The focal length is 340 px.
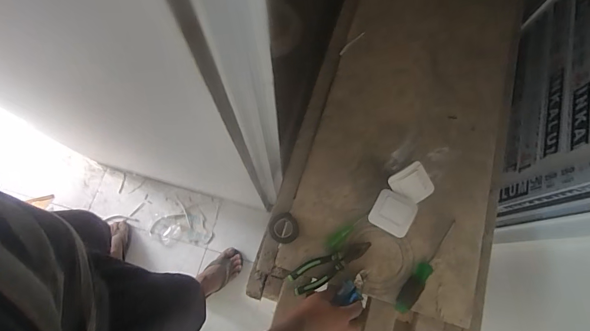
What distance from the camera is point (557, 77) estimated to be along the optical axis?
803 millimetres

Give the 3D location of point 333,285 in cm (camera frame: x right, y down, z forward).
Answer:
(7.7, 24.1, 68.2)

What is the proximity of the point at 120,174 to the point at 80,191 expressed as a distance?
175 millimetres

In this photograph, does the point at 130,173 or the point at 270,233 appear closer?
the point at 270,233

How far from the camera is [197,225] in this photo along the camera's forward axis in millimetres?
1313

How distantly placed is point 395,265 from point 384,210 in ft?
0.381

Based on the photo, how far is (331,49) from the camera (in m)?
0.831

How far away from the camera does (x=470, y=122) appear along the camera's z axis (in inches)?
31.09

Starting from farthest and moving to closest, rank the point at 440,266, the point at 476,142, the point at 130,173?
the point at 130,173, the point at 476,142, the point at 440,266

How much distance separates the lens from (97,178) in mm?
1341

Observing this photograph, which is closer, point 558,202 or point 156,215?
point 558,202

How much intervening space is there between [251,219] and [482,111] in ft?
2.904

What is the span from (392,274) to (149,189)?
1.021 meters

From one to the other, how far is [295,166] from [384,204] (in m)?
0.216

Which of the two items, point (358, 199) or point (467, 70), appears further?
point (467, 70)

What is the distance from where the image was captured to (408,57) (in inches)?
32.61

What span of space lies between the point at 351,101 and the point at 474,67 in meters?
0.319

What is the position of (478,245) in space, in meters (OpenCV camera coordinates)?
(0.375, 0.164, 0.697)

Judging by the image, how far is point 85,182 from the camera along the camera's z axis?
1.340 metres

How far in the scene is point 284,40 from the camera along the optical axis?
121.0cm

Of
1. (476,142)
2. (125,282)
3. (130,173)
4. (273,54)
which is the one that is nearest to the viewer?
(125,282)

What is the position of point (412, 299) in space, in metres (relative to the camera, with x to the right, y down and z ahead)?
(0.225, 0.258, 0.653)

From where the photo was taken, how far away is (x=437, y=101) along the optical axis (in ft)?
2.653
